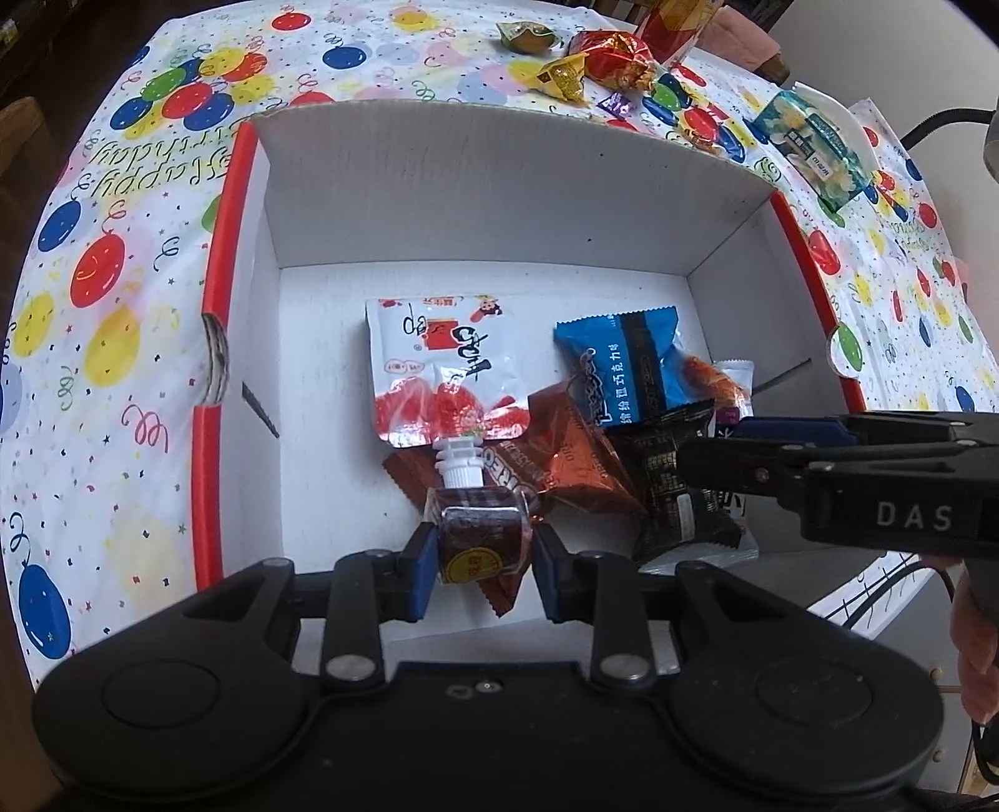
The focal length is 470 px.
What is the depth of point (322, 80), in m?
0.280
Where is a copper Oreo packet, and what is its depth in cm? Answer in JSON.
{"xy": [563, 461], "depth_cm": 18.9}
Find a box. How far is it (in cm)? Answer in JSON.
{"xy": [344, 204], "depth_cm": 19.8}
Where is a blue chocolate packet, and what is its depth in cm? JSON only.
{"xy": [619, 353], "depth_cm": 23.1}
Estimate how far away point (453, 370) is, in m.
0.197
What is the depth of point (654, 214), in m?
0.236
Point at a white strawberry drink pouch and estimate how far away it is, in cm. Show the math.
Position in the image: (445, 373)
Edges: (373, 383), (519, 372)
Size in pixels = √((519 - 373)² + (383 - 372)²) = 146 px
True size ≈ 6.5 cm
Depth = focal length × true size / size in pixels = 470 × 6.5 / 146 = 20.9 cm
